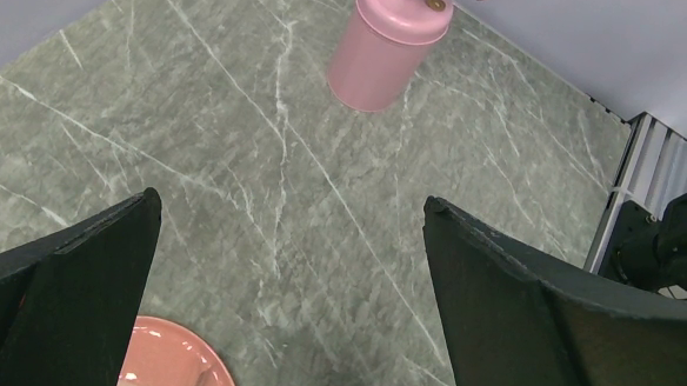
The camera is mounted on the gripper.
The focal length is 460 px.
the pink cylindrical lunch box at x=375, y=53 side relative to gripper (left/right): Right
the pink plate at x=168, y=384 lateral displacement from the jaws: 12.3 cm left
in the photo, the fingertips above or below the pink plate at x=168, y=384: Above
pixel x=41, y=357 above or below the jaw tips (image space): Below
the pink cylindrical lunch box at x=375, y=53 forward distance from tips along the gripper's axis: 34.3 cm
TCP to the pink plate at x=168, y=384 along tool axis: 1.8 cm
